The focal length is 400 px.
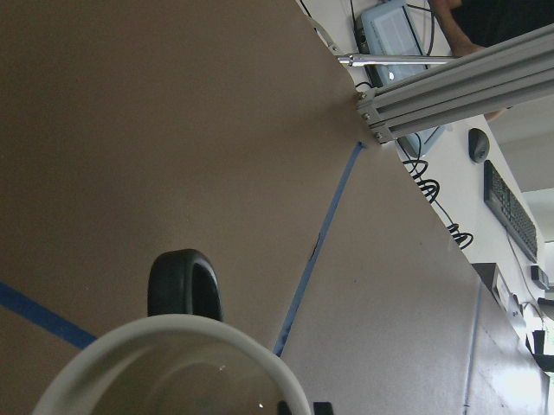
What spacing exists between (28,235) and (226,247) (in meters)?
0.124

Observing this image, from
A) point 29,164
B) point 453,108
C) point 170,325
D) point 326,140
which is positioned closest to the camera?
point 170,325

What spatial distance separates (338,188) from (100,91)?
21.4 centimetres

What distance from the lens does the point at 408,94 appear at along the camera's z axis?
1.454 ft

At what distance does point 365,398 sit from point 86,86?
1.063ft

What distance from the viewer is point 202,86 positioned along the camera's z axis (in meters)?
0.310

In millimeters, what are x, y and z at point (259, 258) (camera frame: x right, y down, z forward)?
(-14, 38, 310)

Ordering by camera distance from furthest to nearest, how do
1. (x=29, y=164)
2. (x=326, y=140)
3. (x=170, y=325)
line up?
(x=326, y=140) > (x=29, y=164) > (x=170, y=325)

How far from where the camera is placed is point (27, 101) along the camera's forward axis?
0.240m

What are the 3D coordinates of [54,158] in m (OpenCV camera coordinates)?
(-0.135, -0.031, 0.243)

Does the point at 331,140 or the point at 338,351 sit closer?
the point at 338,351

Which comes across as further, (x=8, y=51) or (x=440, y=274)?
(x=440, y=274)

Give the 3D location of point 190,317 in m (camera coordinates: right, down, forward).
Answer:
(-0.030, 0.038, 0.141)

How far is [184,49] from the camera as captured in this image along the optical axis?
1.007 ft

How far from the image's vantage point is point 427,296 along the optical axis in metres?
0.441

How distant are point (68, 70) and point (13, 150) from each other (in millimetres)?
63

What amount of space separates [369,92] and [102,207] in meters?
0.308

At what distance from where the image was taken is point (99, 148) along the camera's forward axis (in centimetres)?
25.8

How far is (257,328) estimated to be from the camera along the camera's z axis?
11.70 inches

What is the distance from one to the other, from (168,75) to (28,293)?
17.2cm

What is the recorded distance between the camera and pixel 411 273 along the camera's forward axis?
0.425 meters

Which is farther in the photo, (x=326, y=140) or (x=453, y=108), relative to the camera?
(x=453, y=108)

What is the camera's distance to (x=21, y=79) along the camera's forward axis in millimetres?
240
